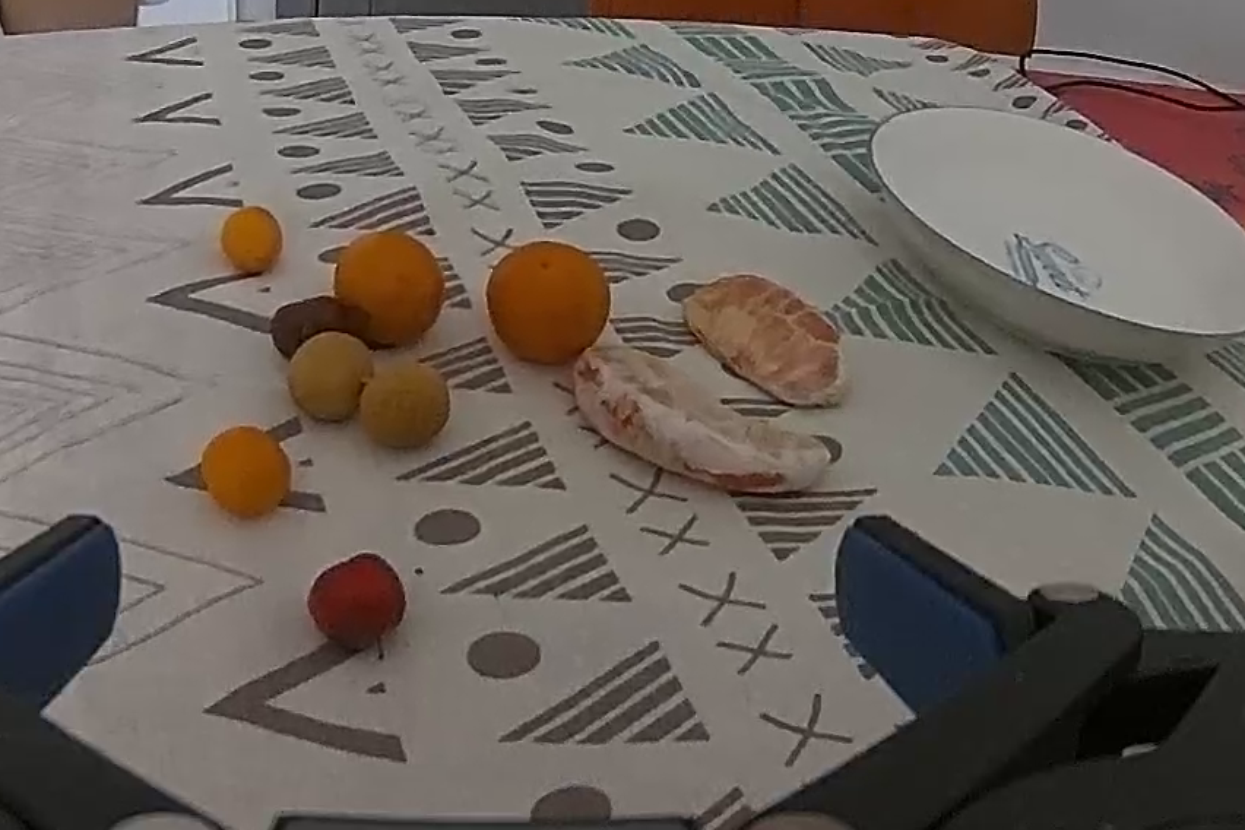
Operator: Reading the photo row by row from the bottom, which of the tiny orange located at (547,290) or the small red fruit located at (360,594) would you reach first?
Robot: the small red fruit
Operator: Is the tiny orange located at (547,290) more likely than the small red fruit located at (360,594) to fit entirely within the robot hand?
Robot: no
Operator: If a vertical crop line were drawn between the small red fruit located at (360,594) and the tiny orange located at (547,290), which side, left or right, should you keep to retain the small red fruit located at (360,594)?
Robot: left
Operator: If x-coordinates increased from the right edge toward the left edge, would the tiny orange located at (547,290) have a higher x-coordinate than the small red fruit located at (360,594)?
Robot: no
